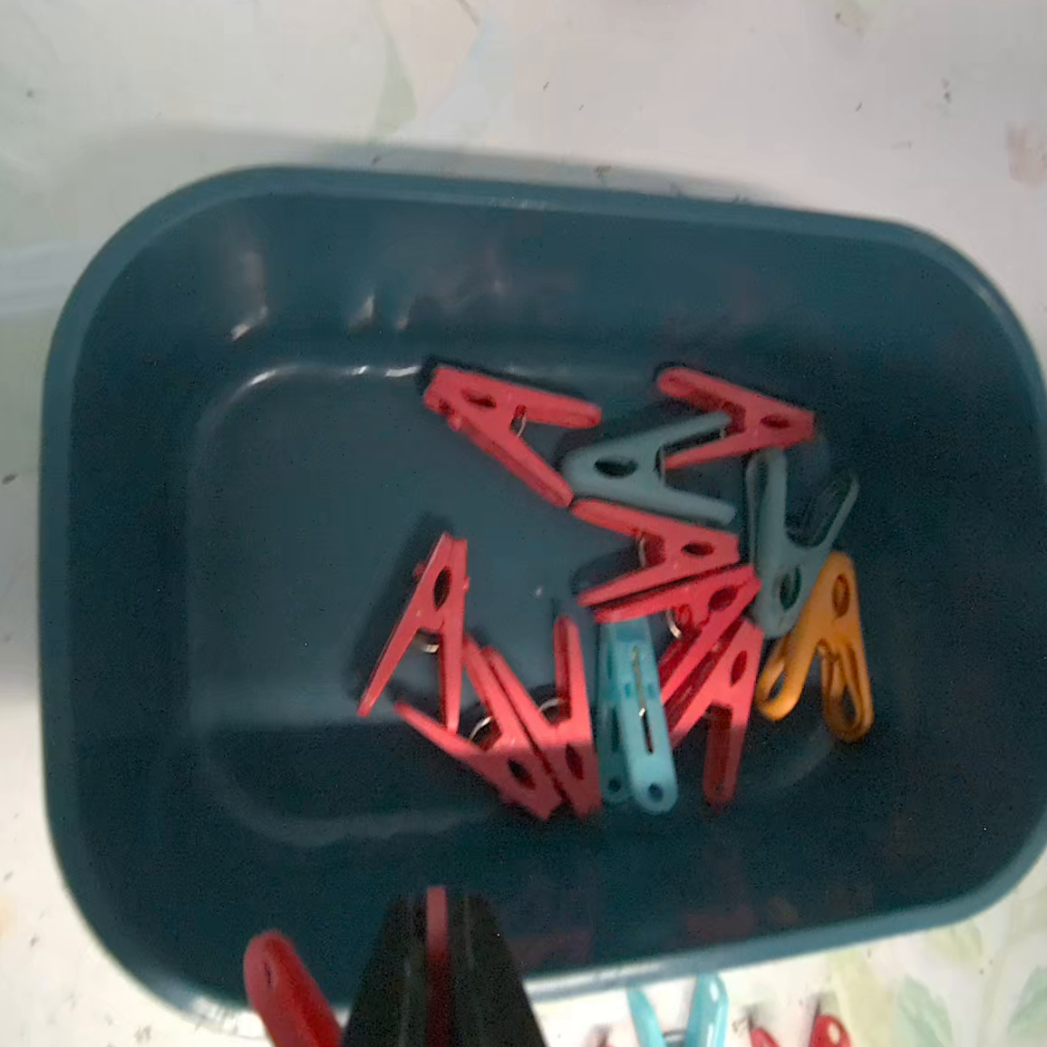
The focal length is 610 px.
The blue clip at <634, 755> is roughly 0.022 meters across.
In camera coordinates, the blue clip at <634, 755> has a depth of 0.178 meters.
